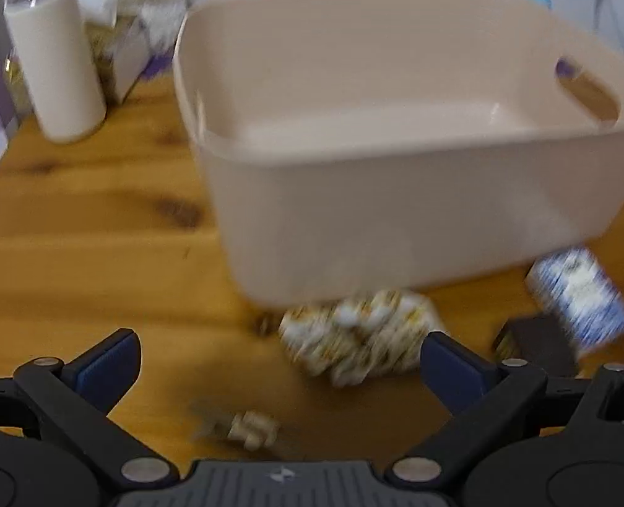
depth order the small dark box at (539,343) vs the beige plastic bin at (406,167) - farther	small dark box
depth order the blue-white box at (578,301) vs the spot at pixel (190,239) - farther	spot at pixel (190,239)
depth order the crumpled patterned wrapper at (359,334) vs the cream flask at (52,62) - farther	cream flask
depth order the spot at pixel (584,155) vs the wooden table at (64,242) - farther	wooden table at (64,242)
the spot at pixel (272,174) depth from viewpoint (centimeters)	17
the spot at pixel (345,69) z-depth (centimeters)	35
